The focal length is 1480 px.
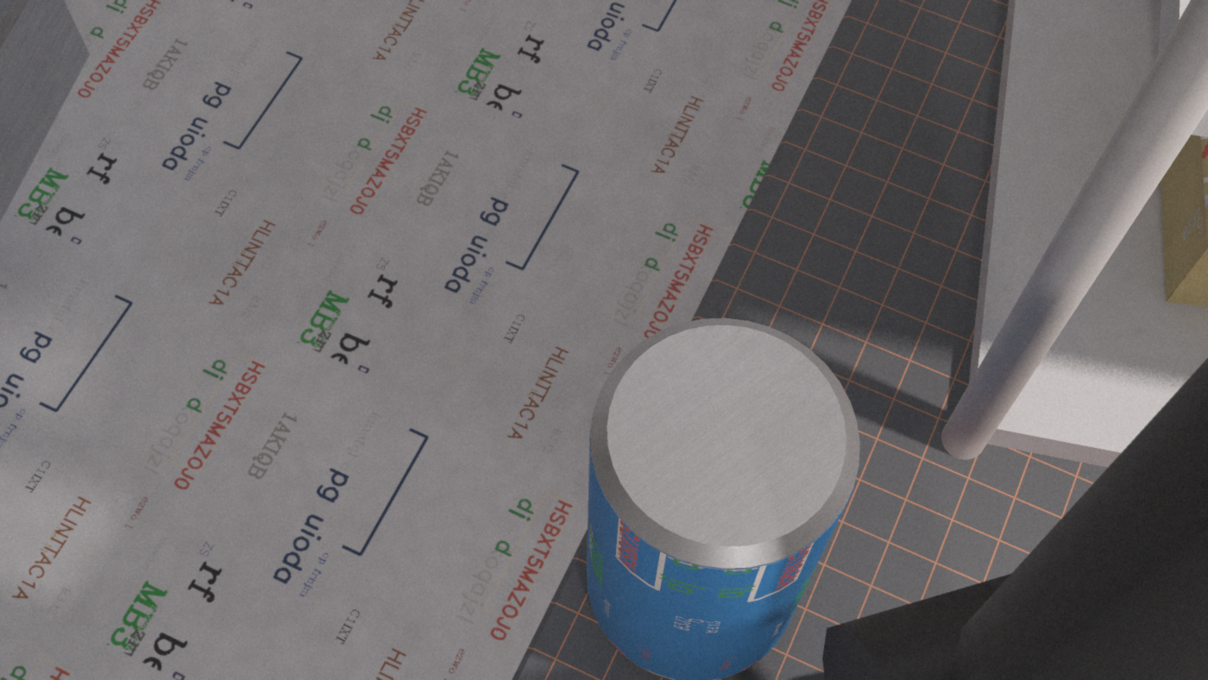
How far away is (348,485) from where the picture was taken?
1.21 metres

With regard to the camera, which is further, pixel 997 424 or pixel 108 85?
pixel 108 85

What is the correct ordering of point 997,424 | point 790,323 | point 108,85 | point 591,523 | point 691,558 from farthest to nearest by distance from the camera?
point 108,85 > point 790,323 > point 997,424 > point 591,523 > point 691,558

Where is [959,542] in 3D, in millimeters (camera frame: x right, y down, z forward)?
(114, 65, 475)

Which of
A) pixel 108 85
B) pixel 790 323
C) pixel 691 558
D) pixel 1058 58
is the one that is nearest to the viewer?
pixel 691 558

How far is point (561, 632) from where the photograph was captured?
18.08 inches

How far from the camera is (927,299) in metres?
0.51

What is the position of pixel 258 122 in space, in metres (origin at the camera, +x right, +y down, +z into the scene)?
(-0.318, -0.199, 1.359)

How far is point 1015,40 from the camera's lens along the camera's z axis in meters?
0.55

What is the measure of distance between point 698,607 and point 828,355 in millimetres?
150

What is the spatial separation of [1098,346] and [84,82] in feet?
3.68

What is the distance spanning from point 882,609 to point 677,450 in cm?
14.2

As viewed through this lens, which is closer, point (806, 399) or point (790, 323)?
point (806, 399)

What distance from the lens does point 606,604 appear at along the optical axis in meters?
0.43

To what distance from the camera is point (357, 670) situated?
44.83 inches

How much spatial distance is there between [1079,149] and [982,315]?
0.08m

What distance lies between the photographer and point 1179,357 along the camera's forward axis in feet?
1.61

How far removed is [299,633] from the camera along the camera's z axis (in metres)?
1.15

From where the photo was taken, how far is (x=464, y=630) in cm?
115.4

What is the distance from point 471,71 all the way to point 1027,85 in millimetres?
909

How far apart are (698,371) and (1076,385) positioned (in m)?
0.18

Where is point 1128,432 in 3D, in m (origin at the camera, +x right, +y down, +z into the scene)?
(0.170, 0.030, 0.479)
